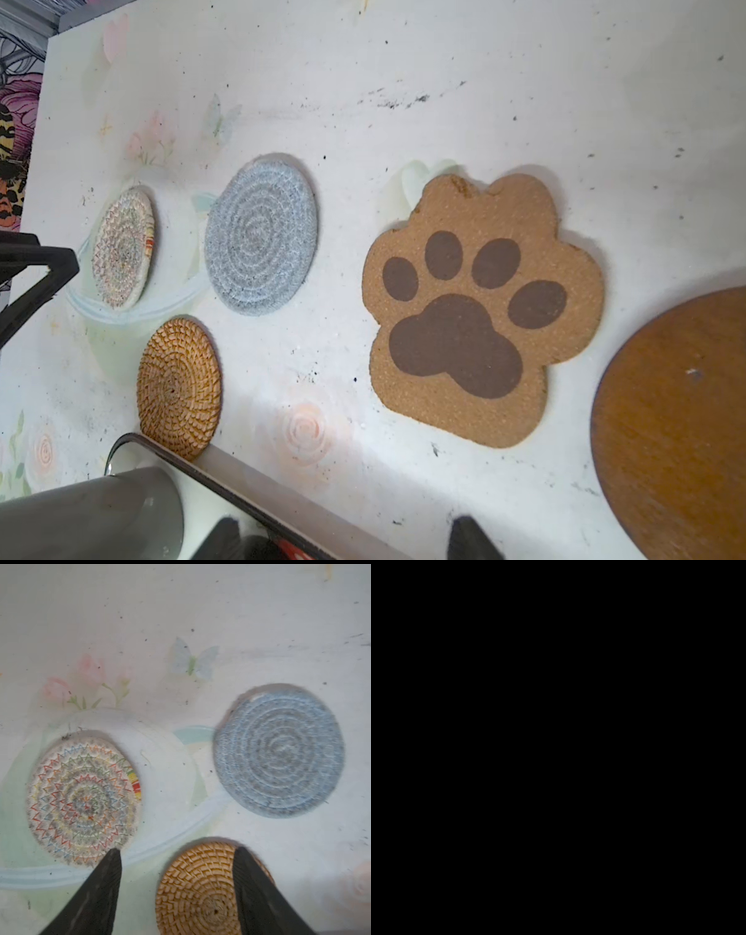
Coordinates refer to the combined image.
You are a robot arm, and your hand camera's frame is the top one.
sideways alignment to the paw coaster at (480, 308) - right 0.069 metres
the paw coaster at (480, 308) offset from the jaw tips along pointing direction - 0.115 metres
